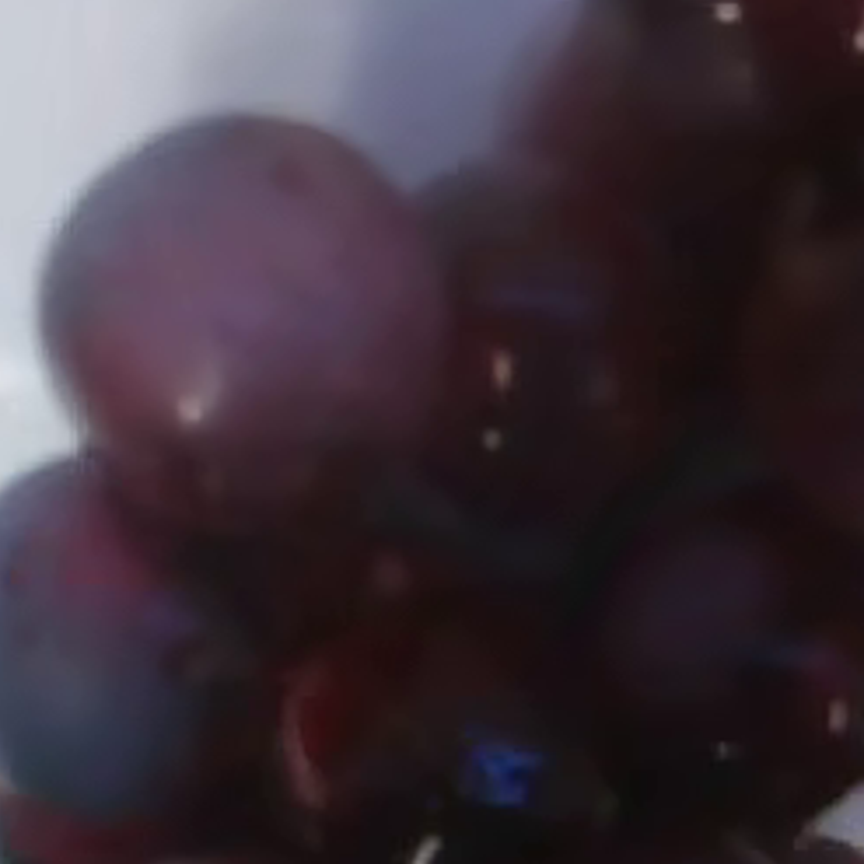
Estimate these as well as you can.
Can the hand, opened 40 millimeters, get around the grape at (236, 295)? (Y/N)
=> Y
